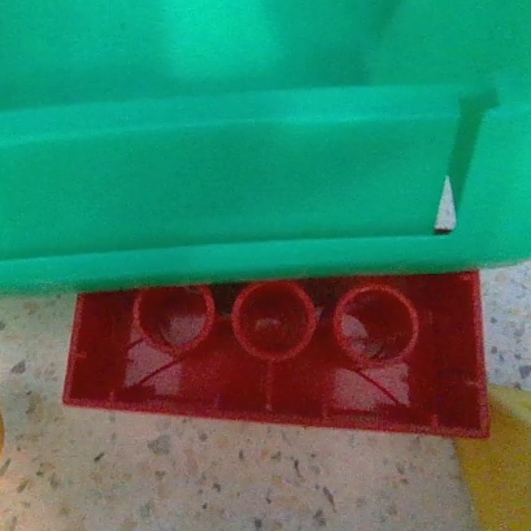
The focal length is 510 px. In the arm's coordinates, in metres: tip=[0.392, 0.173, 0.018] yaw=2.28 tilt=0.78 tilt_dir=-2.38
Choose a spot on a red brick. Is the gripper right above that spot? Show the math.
Red brick: pixel (275, 351)
Where the gripper would land: (226, 413)
Error right in the image ≈ 0.008 m
Error up in the image ≈ 0.010 m
Image right, in the arm's axes = (cos(yaw), sin(yaw)) = (cos(2.28), sin(2.28)) = (-0.651, 0.759)
Image up, in the arm's axes = (-sin(yaw), cos(yaw)) = (-0.759, -0.651)
Move = error right × image right + error up × image up = 0.008 × (-0.651, 0.759) + 0.010 × (-0.759, -0.651) = (-0.013, 0.000) m
Goal = tip + move = (0.392, 0.173) + (-0.013, 0.000) = (0.379, 0.173) m
Length of the move = √((-0.013)² + 0.000²) = 0.013 m
Lined up (within 0.02 m)? 0.013 < 0.02, so yes
